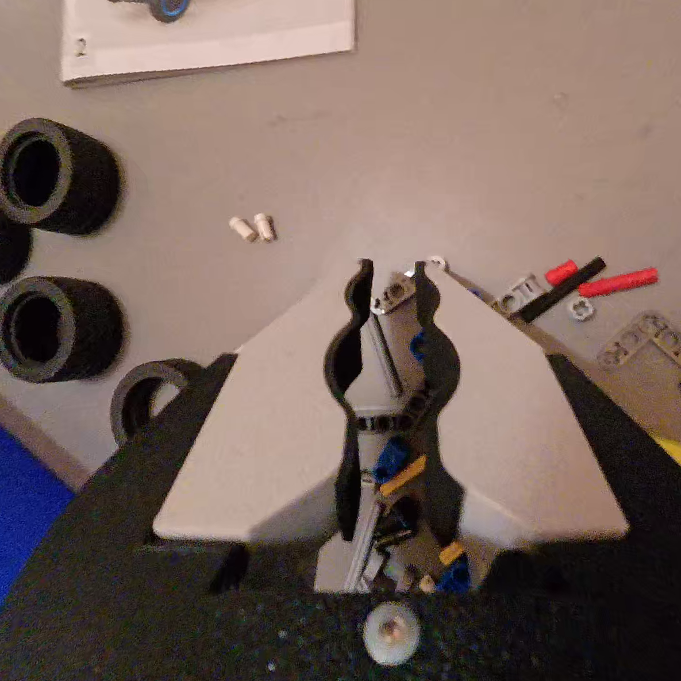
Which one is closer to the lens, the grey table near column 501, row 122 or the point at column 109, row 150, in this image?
the grey table near column 501, row 122
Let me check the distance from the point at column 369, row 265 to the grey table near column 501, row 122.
about 7.4 cm
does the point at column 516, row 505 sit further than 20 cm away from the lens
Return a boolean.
false
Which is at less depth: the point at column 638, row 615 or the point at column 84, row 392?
the point at column 638, row 615
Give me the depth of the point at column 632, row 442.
about 7.3 cm
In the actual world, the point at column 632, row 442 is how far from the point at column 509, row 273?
about 9.1 cm
